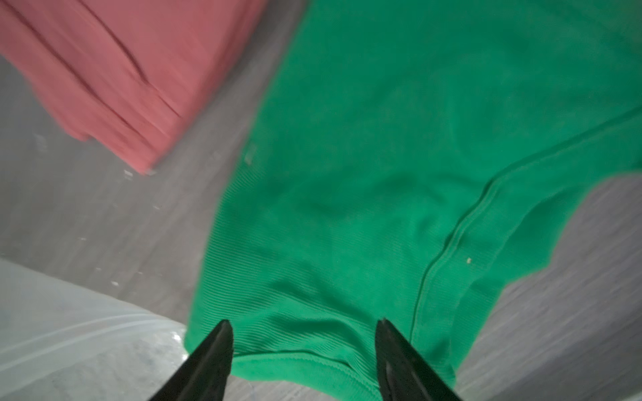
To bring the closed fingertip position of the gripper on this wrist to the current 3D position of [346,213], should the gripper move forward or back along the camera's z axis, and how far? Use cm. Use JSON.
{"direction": "forward", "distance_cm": 4.0}

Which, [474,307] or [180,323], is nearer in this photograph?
[474,307]

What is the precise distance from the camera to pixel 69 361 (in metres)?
0.206

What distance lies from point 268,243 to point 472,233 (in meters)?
0.120

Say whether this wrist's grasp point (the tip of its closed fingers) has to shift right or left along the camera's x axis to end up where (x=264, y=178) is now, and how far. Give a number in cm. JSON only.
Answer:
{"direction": "left", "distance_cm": 3.1}

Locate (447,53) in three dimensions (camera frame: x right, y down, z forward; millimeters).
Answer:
(67, -69, 112)

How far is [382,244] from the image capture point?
0.441 ft

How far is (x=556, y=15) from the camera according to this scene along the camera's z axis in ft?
0.333

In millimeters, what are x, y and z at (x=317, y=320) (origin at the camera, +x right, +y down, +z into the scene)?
(3, 76, 153)

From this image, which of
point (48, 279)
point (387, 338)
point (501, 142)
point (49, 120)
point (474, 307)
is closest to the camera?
point (387, 338)

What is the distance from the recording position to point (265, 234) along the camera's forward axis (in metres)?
0.146

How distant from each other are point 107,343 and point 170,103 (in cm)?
20.1

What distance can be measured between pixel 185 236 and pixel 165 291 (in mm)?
49

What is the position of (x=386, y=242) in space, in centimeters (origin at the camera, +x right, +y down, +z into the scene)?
(4.4, 2.3, 13.4)

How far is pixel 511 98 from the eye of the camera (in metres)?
0.111

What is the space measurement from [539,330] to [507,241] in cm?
6.0

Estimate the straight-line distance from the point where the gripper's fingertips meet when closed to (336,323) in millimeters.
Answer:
64

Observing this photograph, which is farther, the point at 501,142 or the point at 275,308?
the point at 275,308

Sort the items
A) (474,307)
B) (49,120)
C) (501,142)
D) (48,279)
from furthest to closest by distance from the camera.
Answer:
(48,279)
(49,120)
(474,307)
(501,142)

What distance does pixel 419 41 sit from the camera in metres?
0.111

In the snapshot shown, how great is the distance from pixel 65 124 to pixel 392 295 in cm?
23.6

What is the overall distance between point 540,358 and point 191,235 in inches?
9.34

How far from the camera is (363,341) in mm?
152

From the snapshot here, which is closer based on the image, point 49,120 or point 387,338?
point 387,338

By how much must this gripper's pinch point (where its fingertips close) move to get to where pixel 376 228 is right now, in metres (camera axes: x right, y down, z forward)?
(0.037, -0.036, 0.038)

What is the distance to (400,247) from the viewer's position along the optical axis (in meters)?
0.133

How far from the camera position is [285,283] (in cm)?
14.9
